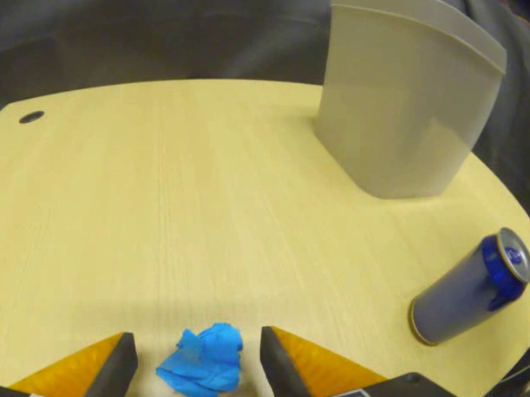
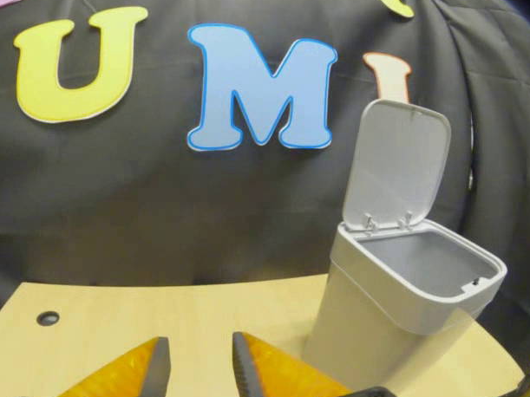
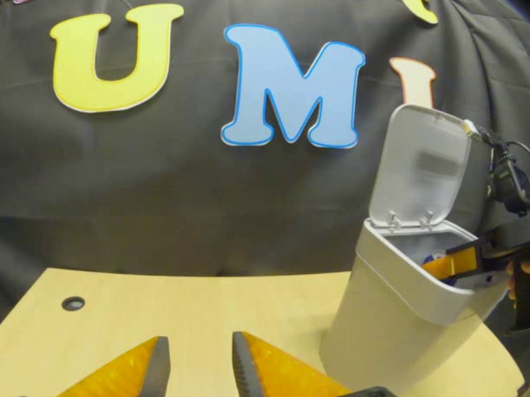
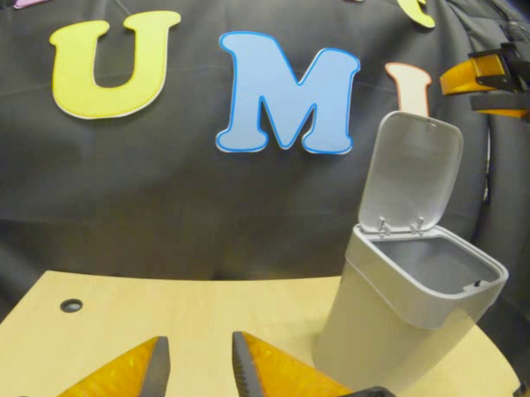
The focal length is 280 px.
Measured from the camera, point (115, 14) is 0.458 m away.
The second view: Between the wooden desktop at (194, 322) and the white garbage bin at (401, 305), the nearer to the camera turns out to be the white garbage bin.
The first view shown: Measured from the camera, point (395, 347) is 0.173 m away.
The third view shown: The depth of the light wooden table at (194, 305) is 0.584 m.
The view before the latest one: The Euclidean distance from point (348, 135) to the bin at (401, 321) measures 0.516 m.
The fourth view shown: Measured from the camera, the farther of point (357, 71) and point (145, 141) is point (357, 71).
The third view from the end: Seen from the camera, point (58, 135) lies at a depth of 0.451 m.
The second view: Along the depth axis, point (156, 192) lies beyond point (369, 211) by 0.164 m.
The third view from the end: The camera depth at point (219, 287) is 0.686 m.
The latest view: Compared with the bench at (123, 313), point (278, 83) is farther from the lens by 0.084 m.
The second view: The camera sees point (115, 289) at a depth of 0.595 m.
